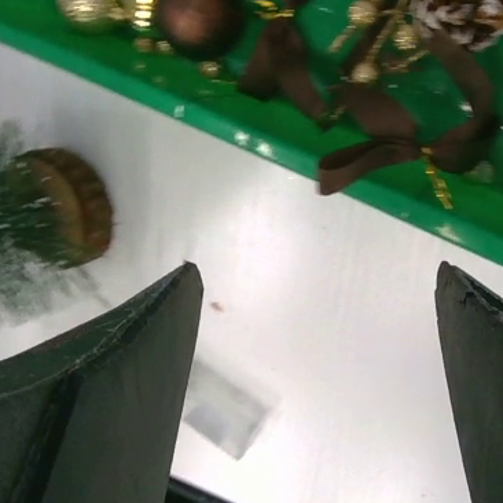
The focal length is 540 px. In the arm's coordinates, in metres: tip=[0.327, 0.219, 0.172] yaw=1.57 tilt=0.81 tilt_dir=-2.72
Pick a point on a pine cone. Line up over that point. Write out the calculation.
Pine cone: pixel (462, 0)
Where the gripper would land: (407, 221)
Gap right in the image ~ 0.017 m
Gap up in the image ~ 0.095 m
Image right, in the arm's axes = (cos(yaw), sin(yaw)) = (cos(1.57), sin(1.57)) = (0.001, 1.000)
Image up, in the arm's axes = (-sin(yaw), cos(yaw)) = (-1.000, 0.001)
Move = gap right * image right + gap up * image up = 0.017 * (0.001, 1.000) + 0.095 * (-1.000, 0.001) = (-0.095, 0.017) m
Target = tip + move = (0.327, 0.219) + (-0.095, 0.017) = (0.232, 0.236) m
Distance to move = sqrt((-0.095)**2 + 0.017**2) = 0.097 m
Lined up before the move (within 0.02 m)? 0.097 >= 0.02, so no
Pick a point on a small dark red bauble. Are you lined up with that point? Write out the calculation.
Small dark red bauble: pixel (199, 10)
Where the gripper would land: (407, 221)
Gap right in the image ~ -0.115 m
Gap up in the image ~ 0.099 m
Image right, in the arm's axes = (cos(yaw), sin(yaw)) = (cos(1.57), sin(1.57)) = (0.001, 1.000)
Image up, in the arm's axes = (-sin(yaw), cos(yaw)) = (-1.000, 0.001)
Move = gap right * image right + gap up * image up = -0.115 * (0.001, 1.000) + 0.099 * (-1.000, 0.001) = (-0.099, -0.115) m
Target = tip + move = (0.327, 0.219) + (-0.099, -0.115) = (0.228, 0.104) m
Distance to move = sqrt((-0.099)**2 + (-0.115)**2) = 0.152 m
Lined up (within 0.02 m)? 0.152 >= 0.02, so no
